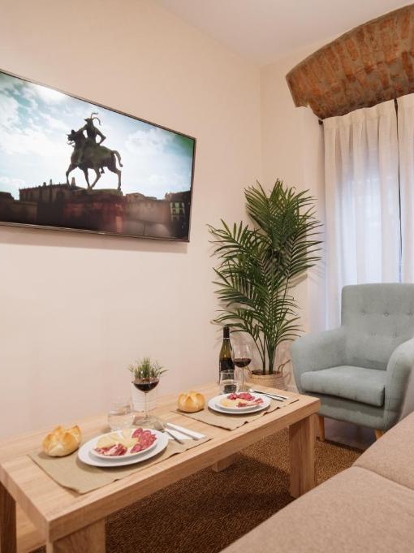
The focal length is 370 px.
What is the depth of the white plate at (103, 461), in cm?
108.2
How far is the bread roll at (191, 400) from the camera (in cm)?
149.2
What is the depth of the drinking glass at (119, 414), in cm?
128.0
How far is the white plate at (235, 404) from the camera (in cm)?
147.3
